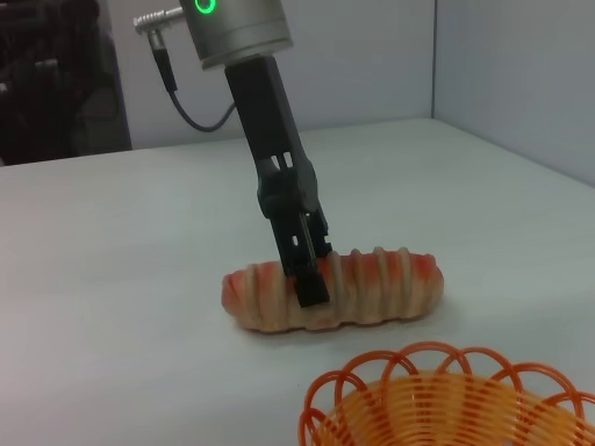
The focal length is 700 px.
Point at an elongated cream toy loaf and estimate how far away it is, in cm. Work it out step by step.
Pixel: (378, 287)
Edge pixels: (222, 304), (441, 278)
Size in the image = sqrt((441 - 222)**2 + (304 - 278)**2) = 221 px
Actual size ~ 14.2 cm
Depth = focal length * actual size / size in the image = 700 * 14.2 / 221 = 45.0 cm
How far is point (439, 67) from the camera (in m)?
0.960
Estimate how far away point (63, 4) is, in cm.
128.8
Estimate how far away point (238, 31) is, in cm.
35.6
